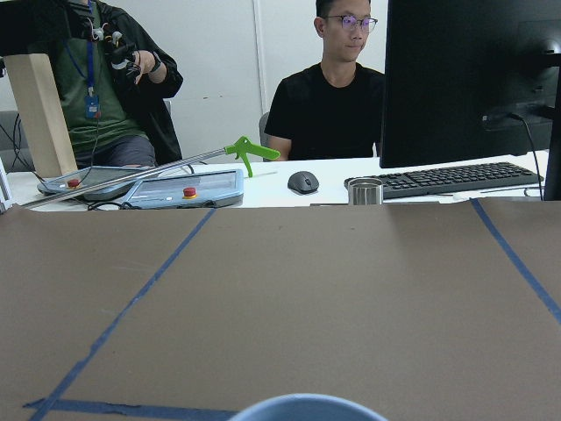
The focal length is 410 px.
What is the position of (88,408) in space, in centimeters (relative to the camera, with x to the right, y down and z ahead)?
(-14.0, 14.4, 29.3)

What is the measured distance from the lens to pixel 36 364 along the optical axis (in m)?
0.342

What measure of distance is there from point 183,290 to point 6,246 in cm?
33.3

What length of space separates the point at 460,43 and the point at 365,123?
823 mm

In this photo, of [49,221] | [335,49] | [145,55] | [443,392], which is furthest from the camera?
[145,55]

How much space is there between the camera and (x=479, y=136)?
680 millimetres

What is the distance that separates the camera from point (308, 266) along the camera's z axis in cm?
46.4

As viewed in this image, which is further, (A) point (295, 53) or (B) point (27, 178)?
(A) point (295, 53)

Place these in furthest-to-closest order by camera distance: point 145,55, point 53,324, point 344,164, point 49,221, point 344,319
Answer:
point 145,55 > point 344,164 > point 49,221 > point 53,324 > point 344,319

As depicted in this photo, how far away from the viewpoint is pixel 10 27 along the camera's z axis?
1209mm

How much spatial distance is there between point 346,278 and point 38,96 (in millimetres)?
1281

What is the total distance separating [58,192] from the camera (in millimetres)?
1105

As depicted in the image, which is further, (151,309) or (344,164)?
(344,164)

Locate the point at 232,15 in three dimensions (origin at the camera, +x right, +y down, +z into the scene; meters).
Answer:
(-0.281, -1.114, 2.330)

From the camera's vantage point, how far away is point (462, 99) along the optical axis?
0.650 m

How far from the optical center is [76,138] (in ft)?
5.172

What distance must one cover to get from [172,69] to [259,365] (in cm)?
169.7

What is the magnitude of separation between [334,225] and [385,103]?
223 mm

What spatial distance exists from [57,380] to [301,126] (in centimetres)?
124.5

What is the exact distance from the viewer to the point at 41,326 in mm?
392

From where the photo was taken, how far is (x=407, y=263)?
1.481ft

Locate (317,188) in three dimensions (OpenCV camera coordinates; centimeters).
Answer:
(9.1, -5.2, 101.3)

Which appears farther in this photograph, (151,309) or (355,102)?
(355,102)
